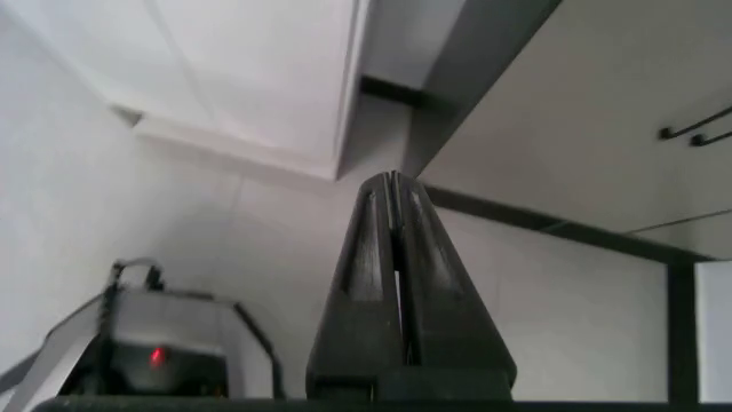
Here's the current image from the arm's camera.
Question: Tell me the distance from the viewpoint to the point at column 47, row 234.
A: 180 cm B: 93 cm C: 48 cm D: 346 cm
Answer: B: 93 cm

Question: Tell me if the point at column 182, row 128 is beyond 60 cm from the camera.
A: Yes B: No
Answer: A: Yes

Question: The point at column 151, row 261 — depth?
A: 96 cm B: 49 cm
Answer: A: 96 cm

Question: From this vantage point, how far off is the point at column 101, row 171?
A: 367 cm B: 189 cm C: 97 cm
Answer: C: 97 cm

Question: How far apart, point to point, are the point at column 151, row 261 and the point at column 105, row 205?
A: 19 cm B: 13 cm
Answer: A: 19 cm

Question: What distance is the point at column 105, row 205 from the camera at?
A: 96 cm B: 142 cm C: 64 cm D: 43 cm
Answer: A: 96 cm

